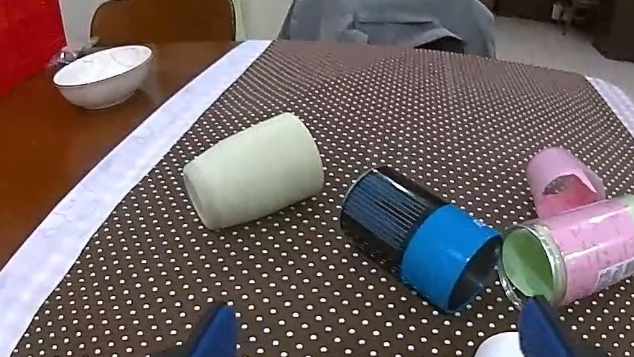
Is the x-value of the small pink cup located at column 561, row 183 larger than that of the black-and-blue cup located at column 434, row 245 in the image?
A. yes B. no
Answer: A
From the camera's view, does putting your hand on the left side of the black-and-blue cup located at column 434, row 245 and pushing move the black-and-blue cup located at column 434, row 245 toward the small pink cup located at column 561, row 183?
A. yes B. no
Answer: A
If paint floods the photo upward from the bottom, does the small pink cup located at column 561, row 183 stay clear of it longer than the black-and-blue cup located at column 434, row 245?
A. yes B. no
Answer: A
